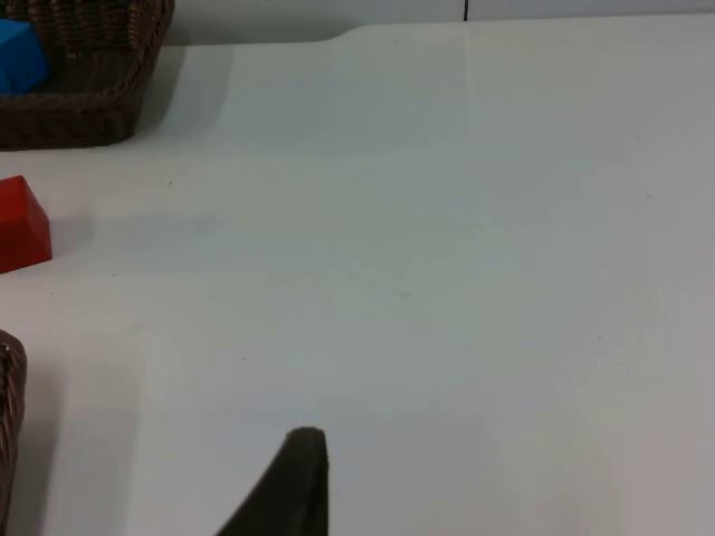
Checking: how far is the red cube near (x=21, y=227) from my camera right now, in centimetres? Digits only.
50.3
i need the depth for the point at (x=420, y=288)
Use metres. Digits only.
0.498
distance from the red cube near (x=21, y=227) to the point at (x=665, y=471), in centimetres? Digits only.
46.3
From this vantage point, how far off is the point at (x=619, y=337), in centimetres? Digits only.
46.3
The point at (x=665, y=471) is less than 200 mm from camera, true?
no
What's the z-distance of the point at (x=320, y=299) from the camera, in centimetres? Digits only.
49.6
